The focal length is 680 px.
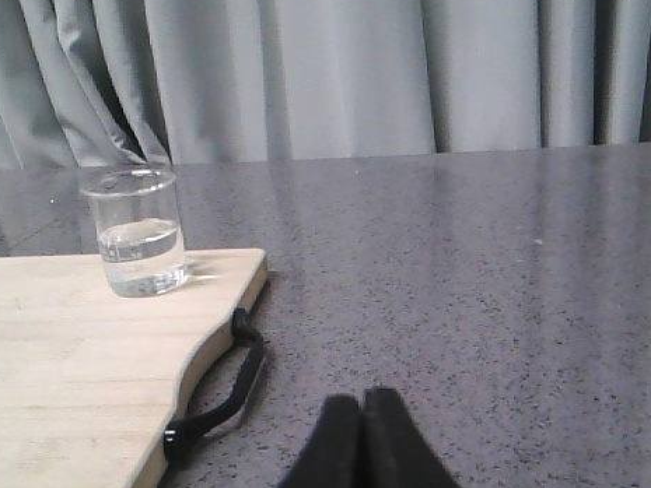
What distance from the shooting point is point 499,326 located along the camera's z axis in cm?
35.2

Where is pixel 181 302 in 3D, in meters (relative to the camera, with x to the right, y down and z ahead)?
(-0.077, 0.032, 0.373)

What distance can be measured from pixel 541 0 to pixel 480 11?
59 mm

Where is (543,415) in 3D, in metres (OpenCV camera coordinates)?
(0.089, 0.071, 0.276)

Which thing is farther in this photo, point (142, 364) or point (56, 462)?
point (142, 364)

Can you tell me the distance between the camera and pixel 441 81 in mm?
718

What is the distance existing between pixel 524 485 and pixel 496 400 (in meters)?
0.054

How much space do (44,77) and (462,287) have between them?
1.866 ft

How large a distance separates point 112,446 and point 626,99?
618 millimetres

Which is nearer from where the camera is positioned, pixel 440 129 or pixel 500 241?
pixel 500 241

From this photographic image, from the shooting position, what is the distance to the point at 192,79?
0.744 meters

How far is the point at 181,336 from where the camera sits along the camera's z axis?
334 millimetres

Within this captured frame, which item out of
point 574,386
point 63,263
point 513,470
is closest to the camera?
point 513,470

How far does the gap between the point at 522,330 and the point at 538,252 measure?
0.111 metres

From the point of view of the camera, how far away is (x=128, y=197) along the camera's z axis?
364mm

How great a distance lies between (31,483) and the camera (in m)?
0.240

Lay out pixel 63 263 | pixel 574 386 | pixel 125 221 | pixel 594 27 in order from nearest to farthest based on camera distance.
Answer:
1. pixel 574 386
2. pixel 125 221
3. pixel 63 263
4. pixel 594 27

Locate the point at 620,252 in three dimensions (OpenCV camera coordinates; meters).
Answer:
(0.188, 0.005, 0.428)

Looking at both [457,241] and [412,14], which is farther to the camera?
[412,14]

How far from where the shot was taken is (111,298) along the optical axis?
0.386m

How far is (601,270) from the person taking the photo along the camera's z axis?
1.330 feet

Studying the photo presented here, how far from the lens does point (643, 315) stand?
34.8 centimetres

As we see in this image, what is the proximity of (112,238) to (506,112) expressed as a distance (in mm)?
467
